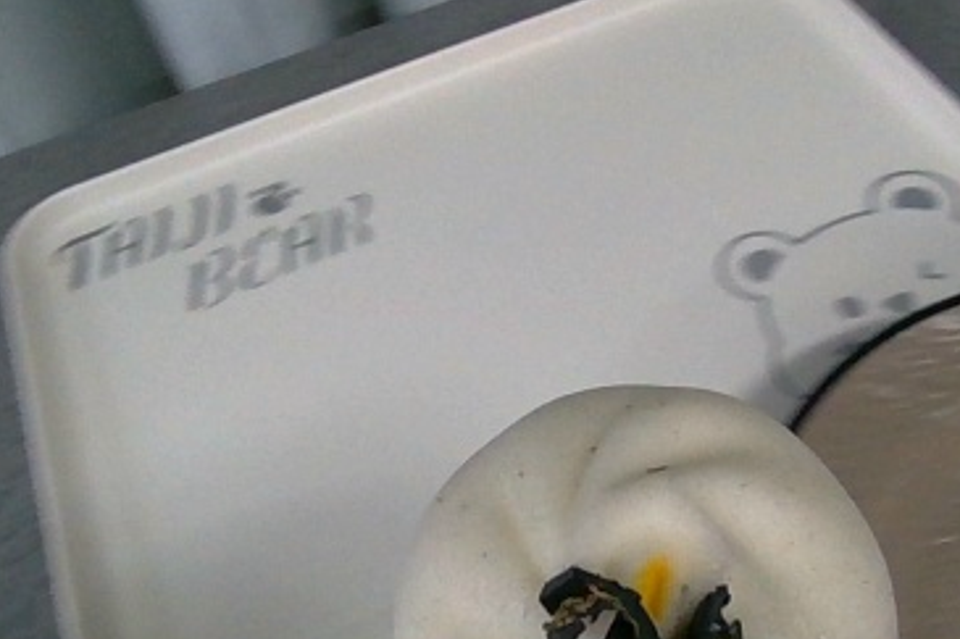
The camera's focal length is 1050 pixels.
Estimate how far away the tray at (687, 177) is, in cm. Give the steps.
True span ≈ 38.5 cm
Opposite edges: (43, 515), (959, 102)
Span in pixels = √((959 − 43)² + (515 − 102)²) = 1005 px
Distance = focal length × true span / span in pixels = 1050 × 38.5 / 1005 = 40.2 cm
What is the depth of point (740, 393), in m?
0.371
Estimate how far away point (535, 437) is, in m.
0.116
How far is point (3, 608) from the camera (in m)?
0.346
